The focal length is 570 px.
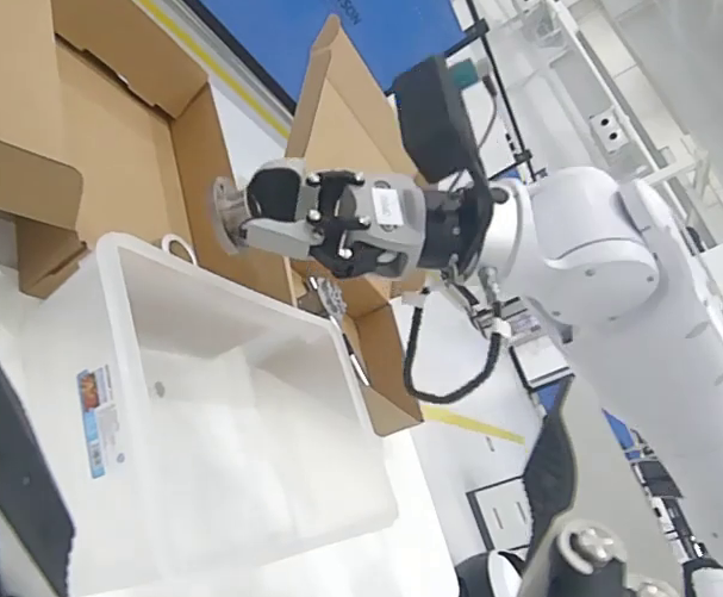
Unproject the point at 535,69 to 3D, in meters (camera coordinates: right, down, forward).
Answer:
(1.692, -2.250, 6.158)

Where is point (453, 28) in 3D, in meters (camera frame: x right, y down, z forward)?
(0.451, -1.363, 3.106)

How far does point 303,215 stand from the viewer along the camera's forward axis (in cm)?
39.9

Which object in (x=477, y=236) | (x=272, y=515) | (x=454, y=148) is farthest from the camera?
(x=272, y=515)

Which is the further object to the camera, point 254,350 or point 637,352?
point 254,350

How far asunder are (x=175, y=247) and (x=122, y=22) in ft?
0.722

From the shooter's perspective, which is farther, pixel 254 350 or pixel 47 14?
pixel 254 350

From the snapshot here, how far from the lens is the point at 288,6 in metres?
2.665

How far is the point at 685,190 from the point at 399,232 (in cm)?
629.7

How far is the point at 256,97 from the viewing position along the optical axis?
3.015 meters

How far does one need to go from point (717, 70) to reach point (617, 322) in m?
6.259

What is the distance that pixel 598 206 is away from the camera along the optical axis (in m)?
0.425

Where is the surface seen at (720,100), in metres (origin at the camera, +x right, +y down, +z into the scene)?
(3.172, -1.750, 5.655)

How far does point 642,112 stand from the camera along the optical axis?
5933 millimetres

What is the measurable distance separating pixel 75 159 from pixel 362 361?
0.515m

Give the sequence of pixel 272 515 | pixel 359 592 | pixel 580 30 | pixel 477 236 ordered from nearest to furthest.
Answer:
pixel 477 236
pixel 272 515
pixel 359 592
pixel 580 30

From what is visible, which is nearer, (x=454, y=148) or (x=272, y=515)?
(x=454, y=148)

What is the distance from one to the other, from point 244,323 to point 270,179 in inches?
5.68

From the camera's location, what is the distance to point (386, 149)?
36.99 inches

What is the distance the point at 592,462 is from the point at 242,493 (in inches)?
17.28

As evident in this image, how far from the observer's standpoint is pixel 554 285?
420mm

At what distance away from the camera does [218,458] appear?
48.1cm

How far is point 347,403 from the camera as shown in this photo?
564mm
